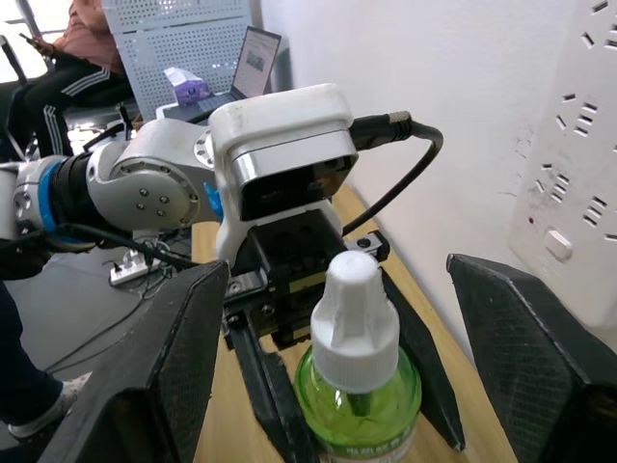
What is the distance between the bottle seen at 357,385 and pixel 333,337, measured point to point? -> about 1.9 cm
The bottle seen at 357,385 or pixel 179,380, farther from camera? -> the bottle seen at 357,385
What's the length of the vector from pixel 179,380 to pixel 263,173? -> about 7.0 cm
